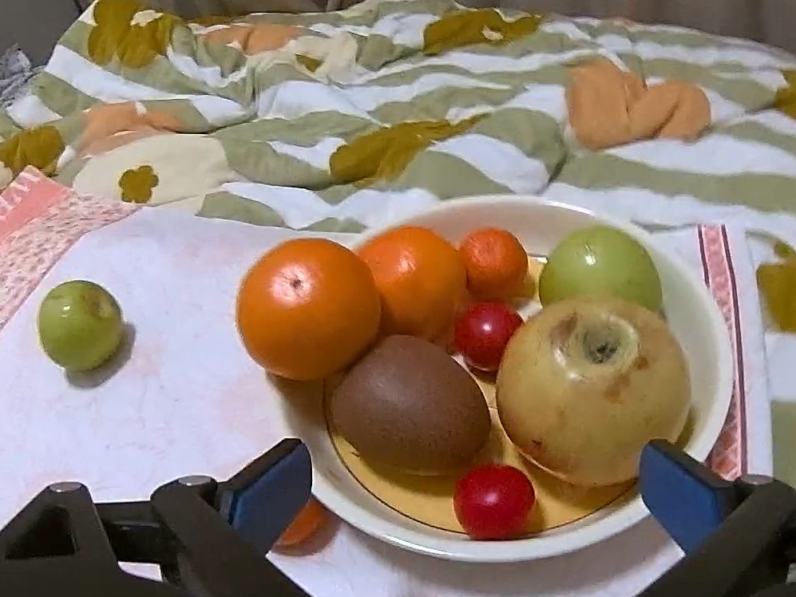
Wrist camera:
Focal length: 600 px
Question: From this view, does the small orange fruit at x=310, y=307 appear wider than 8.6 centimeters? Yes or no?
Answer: no

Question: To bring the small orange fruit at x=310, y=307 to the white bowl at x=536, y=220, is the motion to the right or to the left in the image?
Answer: right

